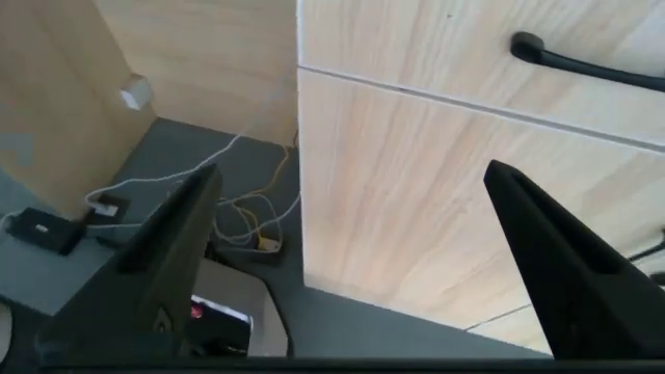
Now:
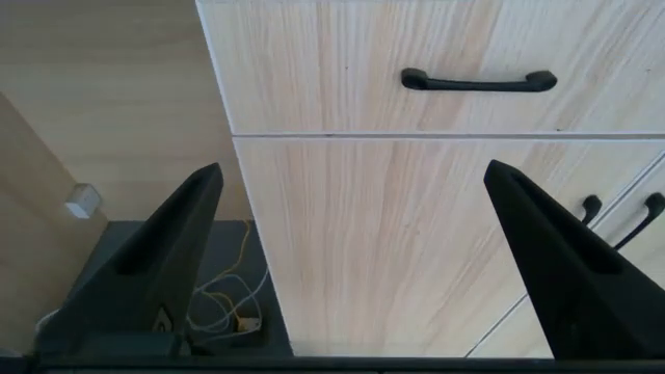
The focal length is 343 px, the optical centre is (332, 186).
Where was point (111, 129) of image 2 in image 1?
[172, 25]
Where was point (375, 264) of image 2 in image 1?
[408, 228]
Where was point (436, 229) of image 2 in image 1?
[484, 211]
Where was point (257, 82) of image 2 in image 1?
[341, 12]
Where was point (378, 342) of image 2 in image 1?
[387, 295]
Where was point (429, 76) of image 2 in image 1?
[546, 47]
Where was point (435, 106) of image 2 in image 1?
[538, 84]
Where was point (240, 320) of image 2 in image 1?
[261, 240]
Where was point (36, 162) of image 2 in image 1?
[99, 44]
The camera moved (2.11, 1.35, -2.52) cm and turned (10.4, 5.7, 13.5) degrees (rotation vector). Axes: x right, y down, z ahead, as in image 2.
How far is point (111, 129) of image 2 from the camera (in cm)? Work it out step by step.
Same point in image 1: (172, 25)
Lens distortion: small
Without the rotation = (172, 25) rotated by (-10.4, -5.7, -13.5) degrees = (112, 133)
Disparity in y = 133 - 129 = 4 px, too small to triangulate
Depth ≈ 94.9 cm
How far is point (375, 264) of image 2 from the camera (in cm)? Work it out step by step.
Same point in image 1: (408, 228)
Lens distortion: small
Without the rotation = (408, 228) rotated by (-10.4, -5.7, -13.5) degrees = (390, 276)
Disparity in x = 390 - 375 = 15 px
Pixels from centre = 390 - 332 = 58 px
Depth = (focal length × move right - pixels from centre × move ahead) / disparity = (343 × 2.11 - 58 × (-2.52)) / 15 = (723.73 - (-146.16)) / 15 = 869.89 / 15 = 58.0 cm
